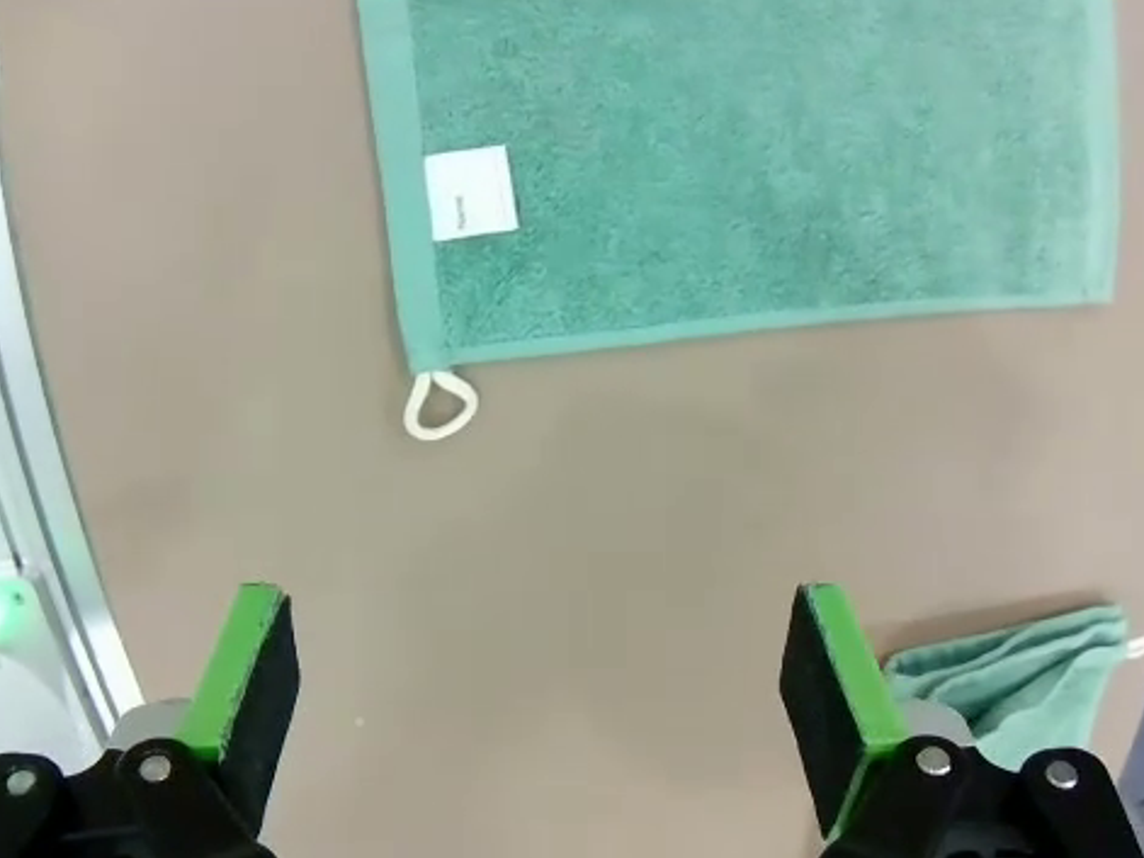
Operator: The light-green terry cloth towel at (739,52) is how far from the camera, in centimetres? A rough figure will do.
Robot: 32 centimetres from the camera.
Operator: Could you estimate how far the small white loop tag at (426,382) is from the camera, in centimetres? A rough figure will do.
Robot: Approximately 34 centimetres.
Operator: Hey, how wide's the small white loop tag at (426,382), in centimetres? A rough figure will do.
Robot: Approximately 3 centimetres.
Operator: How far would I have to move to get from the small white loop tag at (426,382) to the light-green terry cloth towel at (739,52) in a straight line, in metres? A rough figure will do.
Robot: Looks like 0.18 metres.
